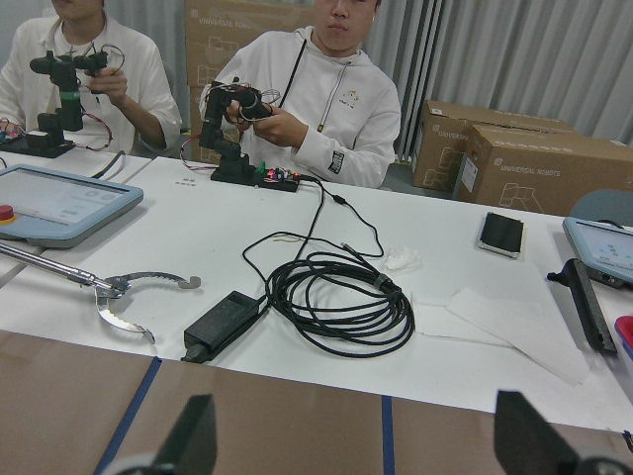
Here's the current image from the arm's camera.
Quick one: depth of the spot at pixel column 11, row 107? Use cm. 137.1 cm
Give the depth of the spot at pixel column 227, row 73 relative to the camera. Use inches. 51.0 in
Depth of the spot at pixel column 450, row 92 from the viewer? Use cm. 297.3 cm
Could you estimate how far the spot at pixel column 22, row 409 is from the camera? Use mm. 407 mm
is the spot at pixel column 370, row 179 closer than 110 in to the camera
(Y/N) Y
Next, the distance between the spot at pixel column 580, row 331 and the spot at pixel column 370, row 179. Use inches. 29.6 in
